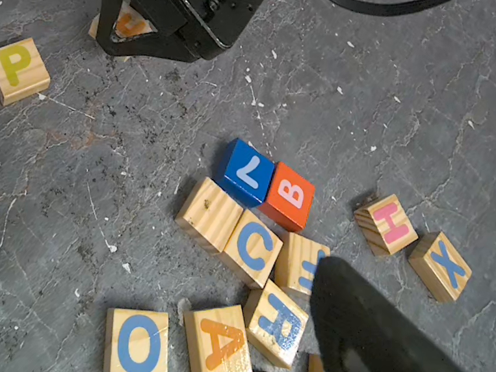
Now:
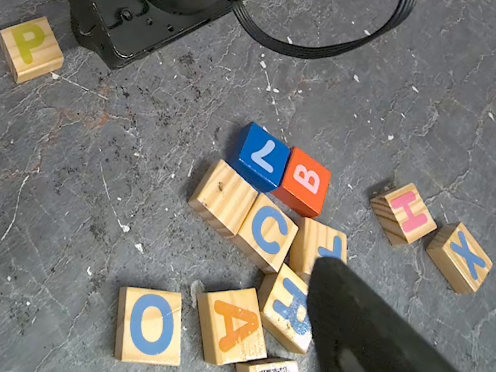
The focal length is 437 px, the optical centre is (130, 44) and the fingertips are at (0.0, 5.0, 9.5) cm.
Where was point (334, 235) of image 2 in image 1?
[318, 248]
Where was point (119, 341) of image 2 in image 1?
[107, 363]
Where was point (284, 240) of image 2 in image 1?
[269, 255]
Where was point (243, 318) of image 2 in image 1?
[229, 335]
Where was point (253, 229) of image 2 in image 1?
[238, 246]
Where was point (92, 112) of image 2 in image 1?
[79, 132]
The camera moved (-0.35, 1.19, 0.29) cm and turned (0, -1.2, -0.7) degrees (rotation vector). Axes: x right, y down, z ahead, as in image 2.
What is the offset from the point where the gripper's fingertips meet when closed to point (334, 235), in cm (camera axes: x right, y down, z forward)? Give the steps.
In image 1: (318, 248)
Lens distortion: small
With the camera's turn undone = (318, 248) rotated by (0, 1.2, 0.7) degrees = (326, 252)
Disparity in y = 252 - 235 = 17 px
Pixels from centre = 252 - 44 = 208 px
Depth = (focal length * move down - pixels from centre * move ahead) / disparity = (437 * 1.19 - 208 * 0.29) / 17 = (520.03 - 60.32) / 17 = 459.71 / 17 = 27.0 cm
Right of the camera: about 12.7 cm
Down from the camera: about 11.1 cm
Offset = (right, down, depth) - fingertips = (12.7, 11.1, 27.0) - (0.0, 5.0, 9.5) = (12.7, 6.1, 17.5) cm
Between the fingers? no
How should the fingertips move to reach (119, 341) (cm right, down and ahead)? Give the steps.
In image 1: (107, 363)
Lens distortion: small
With the camera's turn undone = (107, 363) rotated by (0, 1.2, 0.7) degrees = (112, 362)
Disparity in y = 362 - 341 = 21 px
Pixels from centre = 362 - 44 = 318 px
Depth = (focal length * move down - pixels from centre * move ahead) / disparity = (437 * 1.19 - 318 * 0.29) / 21 = (520.03 - 92.22) / 21 = 427.81 / 21 = 20.4 cm
Right of the camera: about -0.5 cm
Down from the camera: about 13.0 cm
Offset = (right, down, depth) - fingertips = (-0.5, 13.0, 20.4) - (0.0, 5.0, 9.5) = (-0.5, 8.0, 10.9) cm
Between the fingers? no
